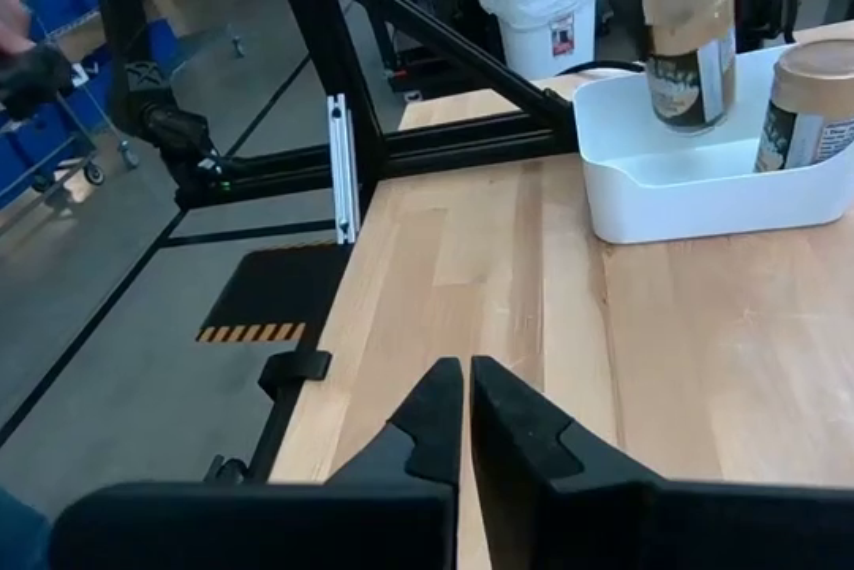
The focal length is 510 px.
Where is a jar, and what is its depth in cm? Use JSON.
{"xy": [831, 72], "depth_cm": 30.9}
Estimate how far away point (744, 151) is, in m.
0.451
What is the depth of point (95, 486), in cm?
150.9
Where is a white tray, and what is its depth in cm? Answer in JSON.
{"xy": [676, 189], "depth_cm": 37.3}
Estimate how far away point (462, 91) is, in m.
2.724
